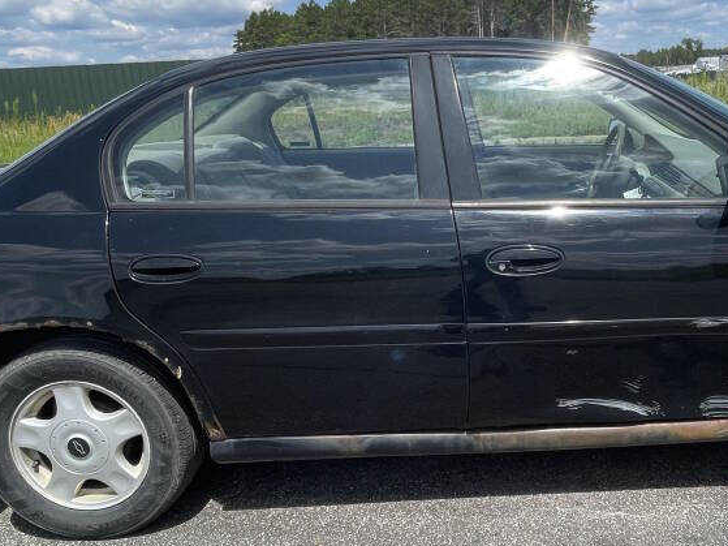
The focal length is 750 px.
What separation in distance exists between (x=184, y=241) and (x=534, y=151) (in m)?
1.27

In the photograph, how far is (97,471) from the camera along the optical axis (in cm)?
282

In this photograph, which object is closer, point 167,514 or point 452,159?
point 452,159

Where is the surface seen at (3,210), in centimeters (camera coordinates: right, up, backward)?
(-117, 22, -271)

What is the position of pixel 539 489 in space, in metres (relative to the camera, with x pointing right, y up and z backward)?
(0.67, -0.80, -2.82)

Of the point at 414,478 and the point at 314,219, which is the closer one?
the point at 314,219

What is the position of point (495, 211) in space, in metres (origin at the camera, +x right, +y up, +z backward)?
(0.43, 0.20, -2.41)

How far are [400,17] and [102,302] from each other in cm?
4772

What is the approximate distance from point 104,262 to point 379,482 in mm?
1307

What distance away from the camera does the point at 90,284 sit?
8.58 feet

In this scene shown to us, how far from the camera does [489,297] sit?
2.41 meters

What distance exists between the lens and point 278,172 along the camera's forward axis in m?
2.69

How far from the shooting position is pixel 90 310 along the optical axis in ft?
8.65

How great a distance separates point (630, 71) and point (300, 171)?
1.22 metres

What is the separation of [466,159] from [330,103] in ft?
2.15

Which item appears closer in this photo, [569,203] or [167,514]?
[569,203]

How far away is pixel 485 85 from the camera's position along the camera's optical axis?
2.58 meters

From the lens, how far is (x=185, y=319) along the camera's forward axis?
259 cm

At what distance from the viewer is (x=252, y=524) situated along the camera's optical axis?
9.30ft

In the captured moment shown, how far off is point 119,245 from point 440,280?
1051mm

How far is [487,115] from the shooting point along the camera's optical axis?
262 cm
